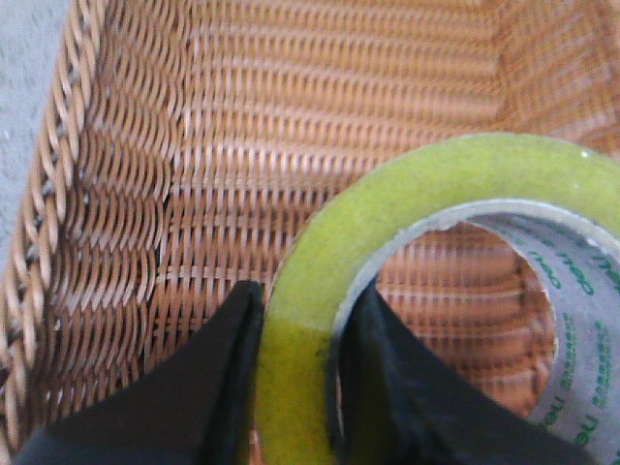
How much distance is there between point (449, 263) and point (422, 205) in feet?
0.474

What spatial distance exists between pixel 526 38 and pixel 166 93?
0.189 meters

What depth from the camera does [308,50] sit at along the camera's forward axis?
0.262 metres

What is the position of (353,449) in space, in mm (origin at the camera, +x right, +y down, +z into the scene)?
(8, 48, 96)

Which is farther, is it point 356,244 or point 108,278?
point 108,278

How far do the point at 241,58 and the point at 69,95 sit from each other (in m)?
0.102

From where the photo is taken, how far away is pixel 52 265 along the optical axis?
0.162 meters

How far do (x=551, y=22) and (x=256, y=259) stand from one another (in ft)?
0.623

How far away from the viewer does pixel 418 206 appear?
0.326 ft

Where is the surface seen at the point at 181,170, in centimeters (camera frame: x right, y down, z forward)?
(-6.3, -2.0, 23.3)

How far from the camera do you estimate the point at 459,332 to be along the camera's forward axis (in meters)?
0.224

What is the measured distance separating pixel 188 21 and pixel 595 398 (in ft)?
0.801

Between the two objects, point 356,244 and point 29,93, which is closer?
point 356,244

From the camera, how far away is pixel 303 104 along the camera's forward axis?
9.94 inches

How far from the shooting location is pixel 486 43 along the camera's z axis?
27.4 cm

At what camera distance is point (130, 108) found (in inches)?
8.22

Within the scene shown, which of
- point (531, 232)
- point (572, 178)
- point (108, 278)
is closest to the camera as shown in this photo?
point (572, 178)

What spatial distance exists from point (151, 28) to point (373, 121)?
0.118 metres

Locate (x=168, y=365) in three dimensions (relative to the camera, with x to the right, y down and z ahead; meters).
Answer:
(-0.023, 0.024, 0.075)

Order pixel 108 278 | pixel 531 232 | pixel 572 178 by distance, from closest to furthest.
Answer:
pixel 572 178
pixel 531 232
pixel 108 278

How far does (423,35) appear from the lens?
10.73 inches

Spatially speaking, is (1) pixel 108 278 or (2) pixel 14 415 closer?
(2) pixel 14 415

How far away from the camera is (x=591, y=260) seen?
0.116 meters
